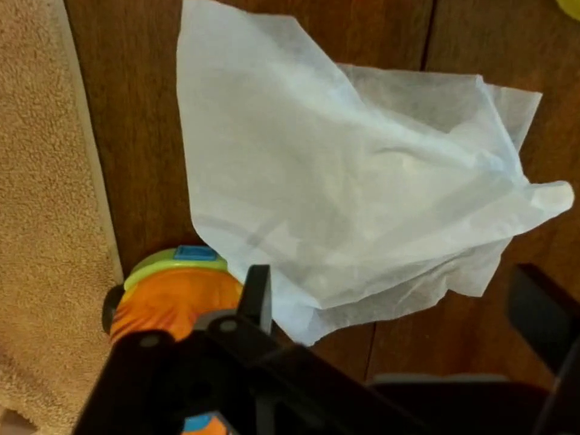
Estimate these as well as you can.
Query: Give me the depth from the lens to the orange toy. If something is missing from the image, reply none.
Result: 22.5 centimetres
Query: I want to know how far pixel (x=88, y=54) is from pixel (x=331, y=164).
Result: 13.2 centimetres
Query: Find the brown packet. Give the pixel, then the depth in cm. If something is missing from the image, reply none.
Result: none
